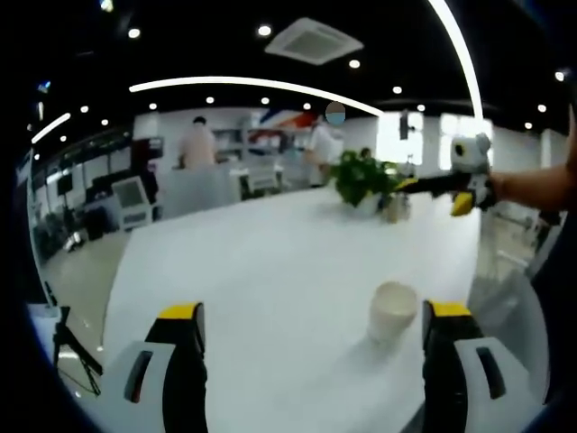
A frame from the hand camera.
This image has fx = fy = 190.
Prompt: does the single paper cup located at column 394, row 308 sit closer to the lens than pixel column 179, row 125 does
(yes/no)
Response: Yes.

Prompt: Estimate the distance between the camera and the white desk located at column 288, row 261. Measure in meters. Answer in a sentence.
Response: It's roughly 0.54 m from the lens.

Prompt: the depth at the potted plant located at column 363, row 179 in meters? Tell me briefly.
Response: Around 0.77 m.

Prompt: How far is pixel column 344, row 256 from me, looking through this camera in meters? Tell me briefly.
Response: Estimated at 0.56 m.

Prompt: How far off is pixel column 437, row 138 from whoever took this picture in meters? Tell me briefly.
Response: 4.23 m, roughly.

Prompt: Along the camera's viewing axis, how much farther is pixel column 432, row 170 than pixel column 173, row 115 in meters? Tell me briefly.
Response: Something like 1.19 m.

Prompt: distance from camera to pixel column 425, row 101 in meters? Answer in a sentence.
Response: Its depth is about 3.47 m.

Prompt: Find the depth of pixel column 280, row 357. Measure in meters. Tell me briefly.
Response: 0.25 m, roughly.

